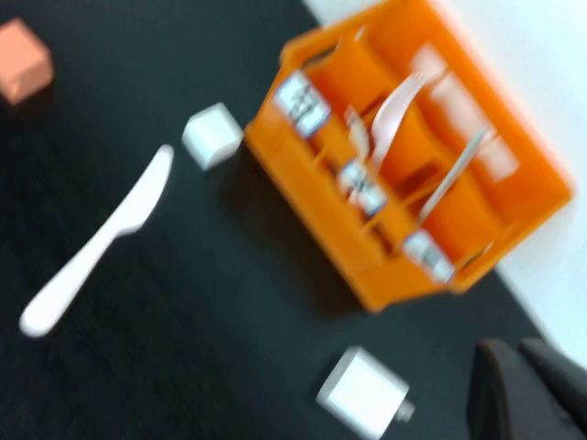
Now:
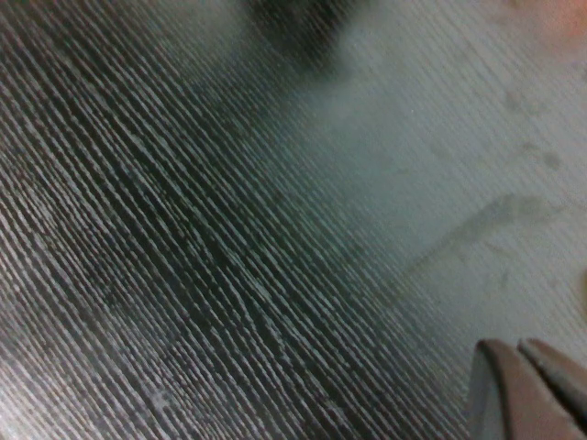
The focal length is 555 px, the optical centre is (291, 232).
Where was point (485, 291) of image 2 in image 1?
out of view
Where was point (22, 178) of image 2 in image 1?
out of view
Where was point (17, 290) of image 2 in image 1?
out of view
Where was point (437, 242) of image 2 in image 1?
out of view
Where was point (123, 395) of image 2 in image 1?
out of view
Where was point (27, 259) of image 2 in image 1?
out of view
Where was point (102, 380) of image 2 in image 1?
out of view
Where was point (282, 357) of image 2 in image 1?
out of view
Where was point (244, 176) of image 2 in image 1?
out of view
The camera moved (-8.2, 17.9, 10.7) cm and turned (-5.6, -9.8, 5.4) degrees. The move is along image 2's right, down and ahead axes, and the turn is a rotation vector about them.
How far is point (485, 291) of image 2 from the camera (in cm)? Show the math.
Match in image 1: out of view, so can't triangulate
Depth by eye ≈ 30.5 cm
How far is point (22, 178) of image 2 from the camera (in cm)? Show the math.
Match in image 1: out of view, so can't triangulate
Depth by eye ≈ 28.2 cm
